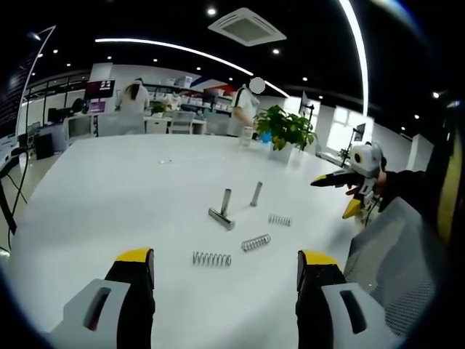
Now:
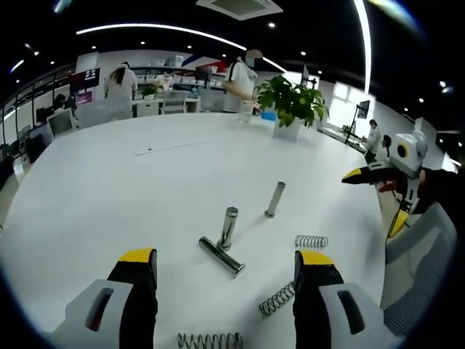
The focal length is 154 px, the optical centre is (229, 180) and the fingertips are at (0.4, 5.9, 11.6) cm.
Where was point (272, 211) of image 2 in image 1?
[255, 203]
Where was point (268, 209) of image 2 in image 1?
[252, 201]
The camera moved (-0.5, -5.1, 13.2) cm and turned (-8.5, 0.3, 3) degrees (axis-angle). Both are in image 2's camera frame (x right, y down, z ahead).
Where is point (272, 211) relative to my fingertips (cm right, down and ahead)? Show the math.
In image 1: (255, 203)
Lens distortion: too large to triangulate
Estimated depth ≈ 22.2 cm
Right of the camera ≈ 6.5 cm
Down from the camera ≈ 4.7 cm
Offset = (right, down, depth) − fingertips = (6.5, 4.7, 22.2) − (0.4, 5.9, 11.6) = (6.1, -1.2, 10.6) cm
Would closing now pinch that exact spot? no
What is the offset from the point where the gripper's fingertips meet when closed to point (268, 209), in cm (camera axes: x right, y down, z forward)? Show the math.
In image 1: (252, 201)
Lens distortion: small
With the camera's turn undone = (252, 201) rotated by (8.5, -0.3, -3) degrees = (251, 177)
Shift in y = 177 − 209 = -32 px
Pixels from centre = 177 − 180 = -3 px
Depth = (focal length × move down − pixels from centre × move ahead) / shift = (154 × (-5.1) − (-3) × 13.2) / (-32) = (-785.4 − (-39.6)) / (-32) = -745.8 / (-32) = 23.3 cm
Right of the camera ≈ 6.1 cm
Down from the camera ≈ 4.4 cm
Offset = (right, down, depth) − fingertips = (6.1, 4.4, 23.3) − (0.4, 5.9, 11.6) = (5.7, -1.5, 11.7) cm
Would closing now pinch that exact spot? no
